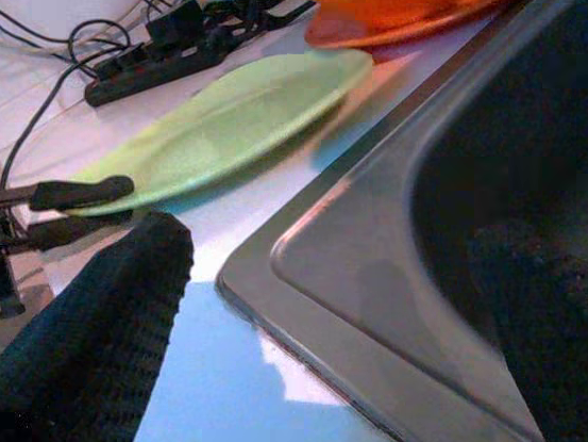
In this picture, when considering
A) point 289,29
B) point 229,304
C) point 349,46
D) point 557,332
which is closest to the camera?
point 557,332

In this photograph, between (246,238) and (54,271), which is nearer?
(246,238)

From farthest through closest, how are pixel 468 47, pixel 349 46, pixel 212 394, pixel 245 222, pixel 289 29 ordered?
pixel 289 29 > pixel 349 46 > pixel 468 47 > pixel 245 222 > pixel 212 394

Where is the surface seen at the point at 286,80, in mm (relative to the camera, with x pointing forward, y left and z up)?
(338, 6, 113)

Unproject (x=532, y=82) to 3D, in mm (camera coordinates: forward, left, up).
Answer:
(268, -155, 90)

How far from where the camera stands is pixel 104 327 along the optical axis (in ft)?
0.213

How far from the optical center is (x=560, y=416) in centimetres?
6.9

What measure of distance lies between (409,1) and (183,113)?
0.702 ft

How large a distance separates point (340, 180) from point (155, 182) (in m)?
0.145

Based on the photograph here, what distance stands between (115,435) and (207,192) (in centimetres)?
21.5

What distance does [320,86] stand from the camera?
0.290 meters

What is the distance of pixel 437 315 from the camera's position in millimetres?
148

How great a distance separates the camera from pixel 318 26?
393 millimetres

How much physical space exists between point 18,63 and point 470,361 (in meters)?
0.763

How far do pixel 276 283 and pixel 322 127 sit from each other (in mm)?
120

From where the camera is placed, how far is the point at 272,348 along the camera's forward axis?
169 mm

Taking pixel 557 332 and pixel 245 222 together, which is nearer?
pixel 557 332

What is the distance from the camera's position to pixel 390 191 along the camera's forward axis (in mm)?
205

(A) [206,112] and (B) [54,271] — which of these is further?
(A) [206,112]

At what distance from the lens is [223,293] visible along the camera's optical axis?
0.200m

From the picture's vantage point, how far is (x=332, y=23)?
0.376 metres

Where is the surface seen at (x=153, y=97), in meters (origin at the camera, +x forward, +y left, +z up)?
(0.534, 0.177, 0.156)
